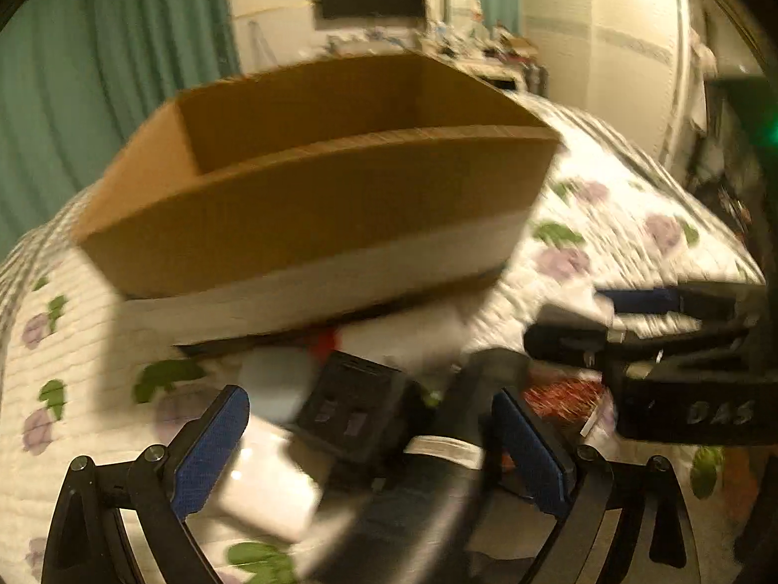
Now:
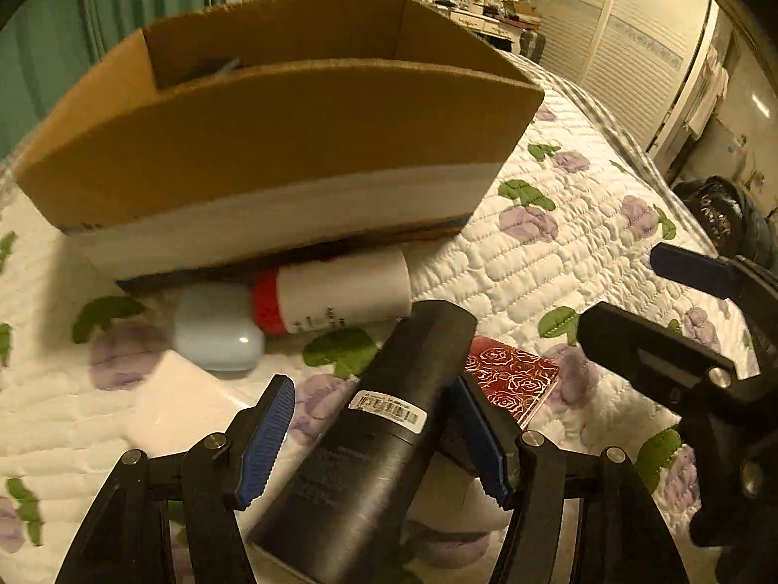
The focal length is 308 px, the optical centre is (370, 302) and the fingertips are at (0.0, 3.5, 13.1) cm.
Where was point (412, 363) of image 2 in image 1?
[467, 405]
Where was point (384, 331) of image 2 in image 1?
[440, 380]
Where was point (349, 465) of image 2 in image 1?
[408, 503]
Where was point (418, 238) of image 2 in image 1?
[463, 290]
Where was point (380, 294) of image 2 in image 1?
[434, 346]
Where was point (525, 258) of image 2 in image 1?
[564, 295]
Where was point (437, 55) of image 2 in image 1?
[457, 112]
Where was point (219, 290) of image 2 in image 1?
[280, 353]
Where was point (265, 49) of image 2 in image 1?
[296, 118]
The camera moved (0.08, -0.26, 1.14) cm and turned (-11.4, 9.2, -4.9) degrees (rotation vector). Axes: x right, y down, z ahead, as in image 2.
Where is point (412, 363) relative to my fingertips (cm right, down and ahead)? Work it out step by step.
Same point in image 1: (467, 405)
Lens distortion: too large to triangulate
Estimated depth ≈ 11.8 cm
Right of the camera = (x - centre x) × depth / focal length = (412 - 370) × 11.8 / 308 = 1.6 cm
Down from the camera = (y - centre y) × depth / focal length = (363 - 302) × 11.8 / 308 = 2.3 cm
Offset = (right, down, depth) - fingertips = (1.6, 2.3, 11.8) - (0.0, 3.5, 13.1) = (1.6, -1.2, -1.3) cm
Would the fingertips close on that exact spot? maybe
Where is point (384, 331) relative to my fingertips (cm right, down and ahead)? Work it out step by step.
Same point in image 1: (440, 380)
Lens distortion: too large to triangulate
Estimated depth ≈ 16.1 cm
Right of the camera = (x - centre x) × depth / focal length = (384 - 370) × 16.1 / 308 = 0.7 cm
Down from the camera = (y - centre y) × depth / focal length = (331 - 302) × 16.1 / 308 = 1.5 cm
Offset = (right, down, depth) - fingertips = (0.7, 1.5, 16.1) - (0.0, 3.5, 13.1) = (0.7, -2.0, 3.0) cm
Would the fingertips close on that exact spot? no
